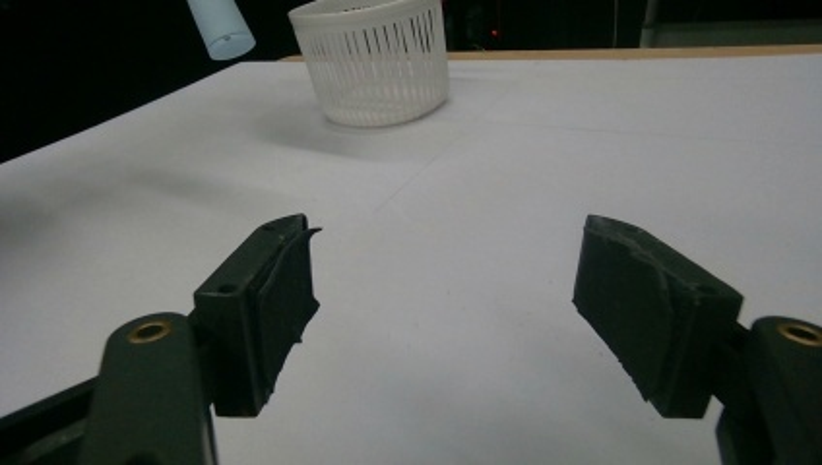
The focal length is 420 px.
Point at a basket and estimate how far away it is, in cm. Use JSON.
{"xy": [375, 59], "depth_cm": 32.3}
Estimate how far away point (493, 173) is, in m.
0.270
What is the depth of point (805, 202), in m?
0.198
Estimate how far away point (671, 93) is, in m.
0.317
